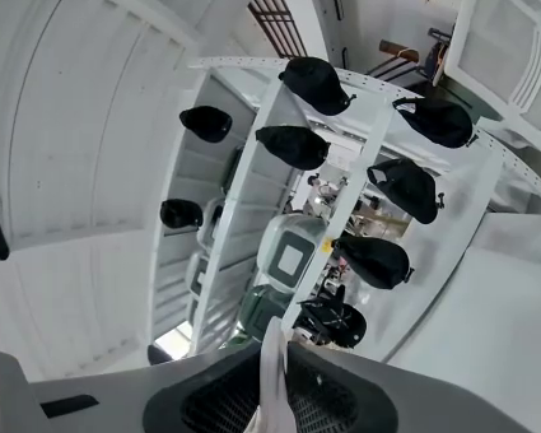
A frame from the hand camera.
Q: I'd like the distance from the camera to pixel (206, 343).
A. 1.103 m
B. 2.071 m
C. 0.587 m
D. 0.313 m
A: A. 1.103 m
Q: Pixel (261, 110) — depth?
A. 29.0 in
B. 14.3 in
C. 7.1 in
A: A. 29.0 in
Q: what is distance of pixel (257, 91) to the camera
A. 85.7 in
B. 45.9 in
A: B. 45.9 in
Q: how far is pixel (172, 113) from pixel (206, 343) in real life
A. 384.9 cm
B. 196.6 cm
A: B. 196.6 cm
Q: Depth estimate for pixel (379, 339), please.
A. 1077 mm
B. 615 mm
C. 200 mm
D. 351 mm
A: B. 615 mm
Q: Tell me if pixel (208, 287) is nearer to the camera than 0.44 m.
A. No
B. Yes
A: A. No
